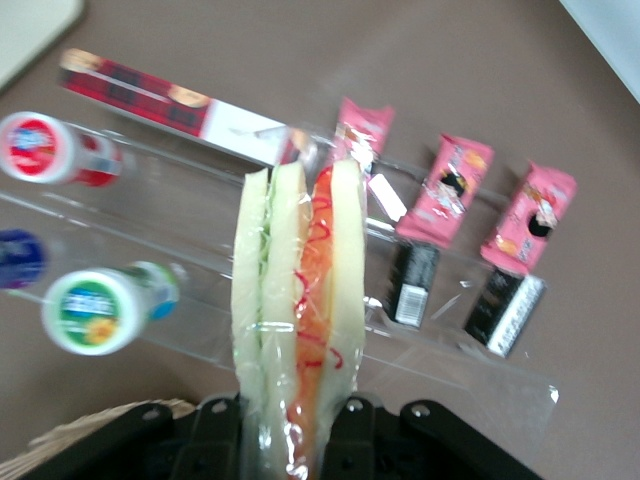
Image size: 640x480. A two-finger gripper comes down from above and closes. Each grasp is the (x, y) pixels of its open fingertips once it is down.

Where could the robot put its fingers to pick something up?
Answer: [[376, 277], [431, 299]]

